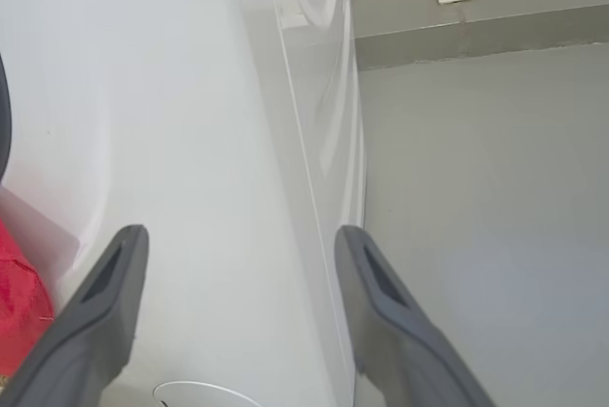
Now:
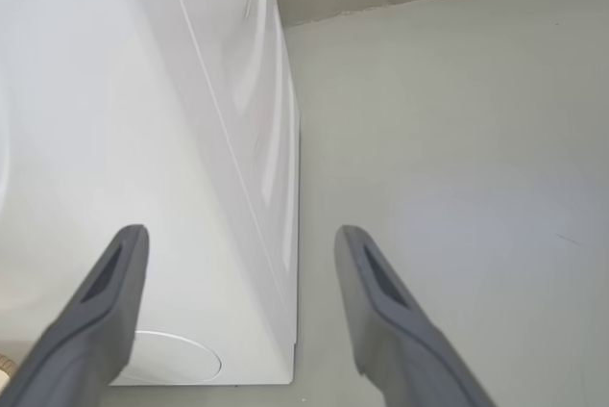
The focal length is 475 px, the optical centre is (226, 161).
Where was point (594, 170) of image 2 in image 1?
out of view
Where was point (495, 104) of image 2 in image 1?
[578, 173]
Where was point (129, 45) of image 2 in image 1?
[242, 123]
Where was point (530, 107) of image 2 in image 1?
out of view
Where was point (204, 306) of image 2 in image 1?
[270, 370]
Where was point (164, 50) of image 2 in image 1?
[274, 128]
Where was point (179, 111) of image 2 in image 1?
[280, 186]
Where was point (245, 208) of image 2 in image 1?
[323, 275]
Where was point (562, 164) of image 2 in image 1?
out of view
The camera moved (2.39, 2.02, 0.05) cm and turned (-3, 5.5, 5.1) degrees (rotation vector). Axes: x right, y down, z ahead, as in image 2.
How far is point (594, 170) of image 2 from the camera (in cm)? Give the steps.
In image 1: out of view, so can't triangulate
Depth by eye ≈ 48.4 cm
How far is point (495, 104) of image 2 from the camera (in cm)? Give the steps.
In image 1: (578, 173)
Lens distortion: too large to triangulate
Depth by eye ≈ 58.7 cm
